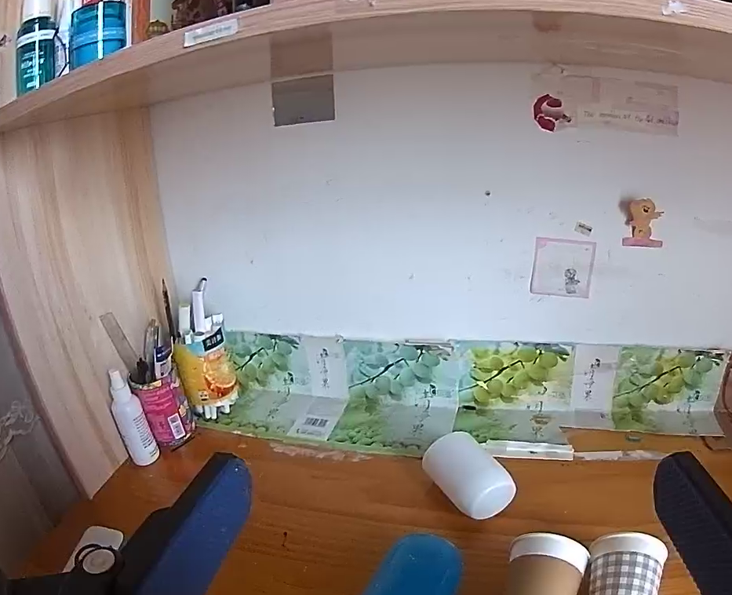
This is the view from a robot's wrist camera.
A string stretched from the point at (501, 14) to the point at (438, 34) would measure 8.6 cm.
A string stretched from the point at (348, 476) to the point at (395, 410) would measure 13.7 cm.
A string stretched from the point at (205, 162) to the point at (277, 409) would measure 35.8 cm.
